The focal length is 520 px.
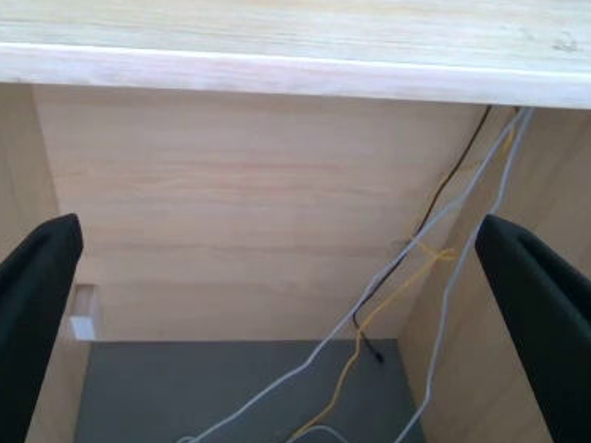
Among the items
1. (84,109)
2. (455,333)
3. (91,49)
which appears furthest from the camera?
(455,333)

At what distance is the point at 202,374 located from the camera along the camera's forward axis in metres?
1.15

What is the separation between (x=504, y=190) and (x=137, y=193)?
0.61 m

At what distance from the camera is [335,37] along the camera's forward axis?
0.26m

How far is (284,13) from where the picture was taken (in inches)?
10.67

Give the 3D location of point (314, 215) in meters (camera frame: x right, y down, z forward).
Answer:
(0.033, -0.007, 0.991)

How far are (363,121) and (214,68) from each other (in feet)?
2.18

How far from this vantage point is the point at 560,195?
0.79 metres

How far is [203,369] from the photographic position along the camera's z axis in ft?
3.80

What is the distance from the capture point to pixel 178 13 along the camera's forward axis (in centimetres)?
25.4

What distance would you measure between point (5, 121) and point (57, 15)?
46.9 centimetres

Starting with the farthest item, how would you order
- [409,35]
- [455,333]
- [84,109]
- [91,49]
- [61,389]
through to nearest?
[455,333], [61,389], [84,109], [409,35], [91,49]

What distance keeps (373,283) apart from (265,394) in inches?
13.22

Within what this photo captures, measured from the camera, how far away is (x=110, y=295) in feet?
3.47

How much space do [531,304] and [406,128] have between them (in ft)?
2.64

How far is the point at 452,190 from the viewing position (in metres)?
0.99

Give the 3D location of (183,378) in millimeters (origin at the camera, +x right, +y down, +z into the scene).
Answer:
(-248, 349, 1134)

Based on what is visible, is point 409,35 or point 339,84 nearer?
point 339,84

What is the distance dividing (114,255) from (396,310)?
2.078 ft

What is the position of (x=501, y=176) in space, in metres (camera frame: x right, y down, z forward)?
(0.334, -0.071, 0.912)

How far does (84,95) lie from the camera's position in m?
0.76

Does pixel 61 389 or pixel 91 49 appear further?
pixel 61 389

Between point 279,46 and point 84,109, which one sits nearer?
point 279,46
